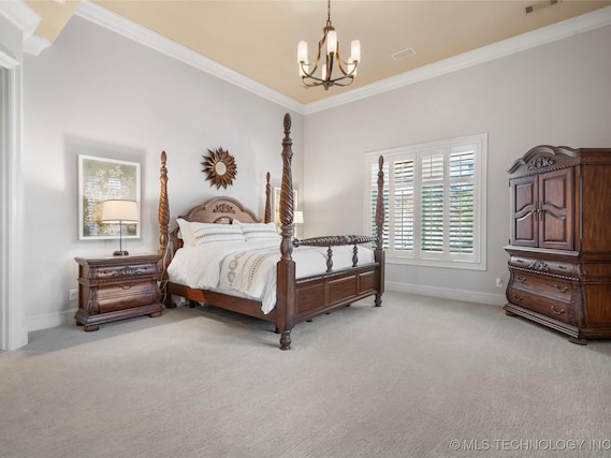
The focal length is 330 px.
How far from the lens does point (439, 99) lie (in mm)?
5053

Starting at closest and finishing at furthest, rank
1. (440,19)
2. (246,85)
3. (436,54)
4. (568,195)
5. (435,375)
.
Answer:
(435,375) → (568,195) → (440,19) → (436,54) → (246,85)

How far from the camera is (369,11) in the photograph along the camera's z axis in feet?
12.3

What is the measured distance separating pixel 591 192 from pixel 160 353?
13.9 ft

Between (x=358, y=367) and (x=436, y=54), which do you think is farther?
(x=436, y=54)

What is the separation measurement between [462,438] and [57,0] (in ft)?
14.5

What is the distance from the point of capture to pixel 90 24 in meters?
3.78

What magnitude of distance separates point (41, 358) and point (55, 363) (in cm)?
19

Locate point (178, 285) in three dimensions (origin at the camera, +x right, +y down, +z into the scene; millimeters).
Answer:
(-1640, 735, 4220)

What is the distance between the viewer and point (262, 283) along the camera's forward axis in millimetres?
3110

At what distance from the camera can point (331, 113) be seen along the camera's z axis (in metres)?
6.38

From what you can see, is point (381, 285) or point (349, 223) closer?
point (381, 285)

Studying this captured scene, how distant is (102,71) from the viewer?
3.89 meters

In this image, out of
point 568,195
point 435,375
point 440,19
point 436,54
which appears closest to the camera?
point 435,375

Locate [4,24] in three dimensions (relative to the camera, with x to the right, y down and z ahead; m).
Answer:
(-2.55, -1.74, 2.76)

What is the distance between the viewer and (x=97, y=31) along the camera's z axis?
3.84m

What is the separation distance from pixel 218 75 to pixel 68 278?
3.59m

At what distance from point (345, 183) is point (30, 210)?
182 inches

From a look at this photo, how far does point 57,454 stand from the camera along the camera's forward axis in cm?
156

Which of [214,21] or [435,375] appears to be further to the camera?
[214,21]

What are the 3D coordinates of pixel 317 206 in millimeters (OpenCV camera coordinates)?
(234, -454, 6596)

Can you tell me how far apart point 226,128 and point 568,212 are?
15.3 feet

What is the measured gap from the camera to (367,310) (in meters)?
4.28
